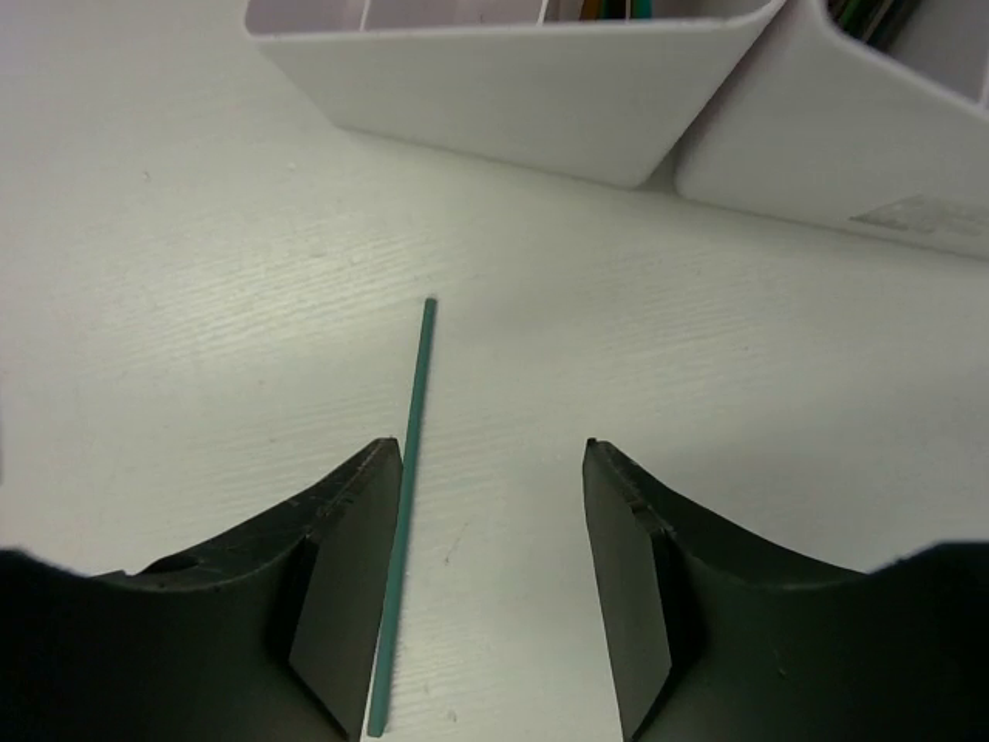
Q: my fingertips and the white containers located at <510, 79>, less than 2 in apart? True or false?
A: false
